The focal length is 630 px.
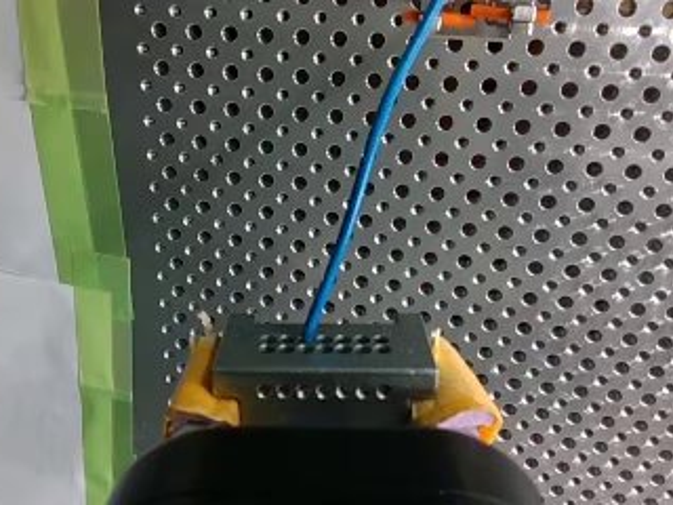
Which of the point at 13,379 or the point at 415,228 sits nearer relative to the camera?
the point at 415,228

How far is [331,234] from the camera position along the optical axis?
15.03 inches

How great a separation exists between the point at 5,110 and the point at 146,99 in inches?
3.64

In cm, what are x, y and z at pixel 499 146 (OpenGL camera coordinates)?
(8.9, 5.8, -35.3)

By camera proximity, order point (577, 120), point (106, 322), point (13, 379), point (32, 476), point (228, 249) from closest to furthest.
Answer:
point (577, 120), point (228, 249), point (106, 322), point (13, 379), point (32, 476)

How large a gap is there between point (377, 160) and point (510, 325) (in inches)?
5.10

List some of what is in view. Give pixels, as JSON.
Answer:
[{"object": "orange fitting", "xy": [474, 13]}, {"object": "blue cable", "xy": [362, 179]}, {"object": "black connector", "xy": [324, 360]}]

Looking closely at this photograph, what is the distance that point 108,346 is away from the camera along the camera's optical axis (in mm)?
438

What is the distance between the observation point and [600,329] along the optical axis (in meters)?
0.381

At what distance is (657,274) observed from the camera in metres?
0.364

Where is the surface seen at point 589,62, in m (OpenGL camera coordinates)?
(0.127, 0.096, -0.327)

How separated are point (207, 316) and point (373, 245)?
0.109m

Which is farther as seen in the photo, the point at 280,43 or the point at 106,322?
the point at 106,322

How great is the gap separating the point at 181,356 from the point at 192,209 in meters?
0.109

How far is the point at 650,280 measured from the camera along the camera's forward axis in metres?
0.366

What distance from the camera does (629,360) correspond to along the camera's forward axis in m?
0.387

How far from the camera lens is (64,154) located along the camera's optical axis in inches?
15.21

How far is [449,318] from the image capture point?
393 millimetres
